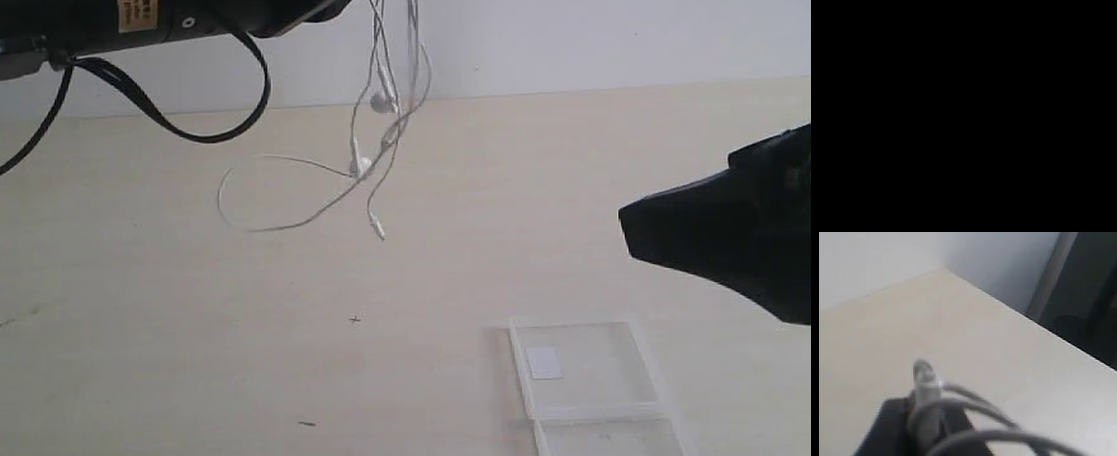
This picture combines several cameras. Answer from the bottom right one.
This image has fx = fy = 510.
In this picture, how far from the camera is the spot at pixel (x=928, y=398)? 114 millimetres
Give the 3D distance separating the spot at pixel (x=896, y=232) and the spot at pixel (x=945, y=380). 252 millimetres
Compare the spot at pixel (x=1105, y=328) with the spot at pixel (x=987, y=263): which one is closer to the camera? the spot at pixel (x=987, y=263)
